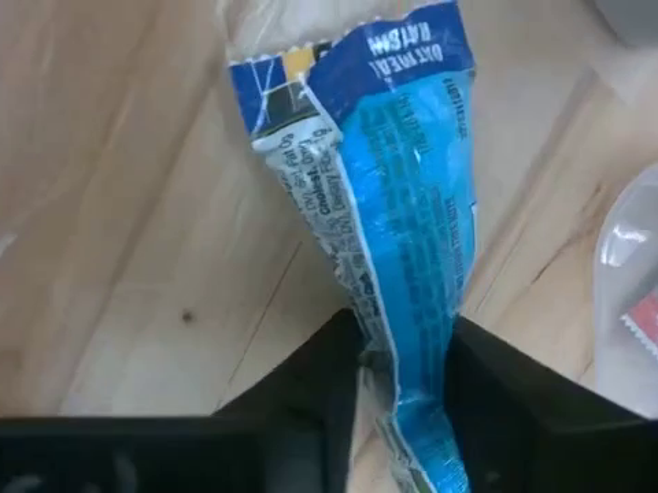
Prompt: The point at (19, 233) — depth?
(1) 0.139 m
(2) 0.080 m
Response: 2

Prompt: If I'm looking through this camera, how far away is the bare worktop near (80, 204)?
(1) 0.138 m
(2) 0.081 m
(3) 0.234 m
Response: 2

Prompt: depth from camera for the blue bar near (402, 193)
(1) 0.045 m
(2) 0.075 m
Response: 2

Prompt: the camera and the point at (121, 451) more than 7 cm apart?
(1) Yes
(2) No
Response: 2

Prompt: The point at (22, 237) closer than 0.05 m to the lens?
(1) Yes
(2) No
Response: 2

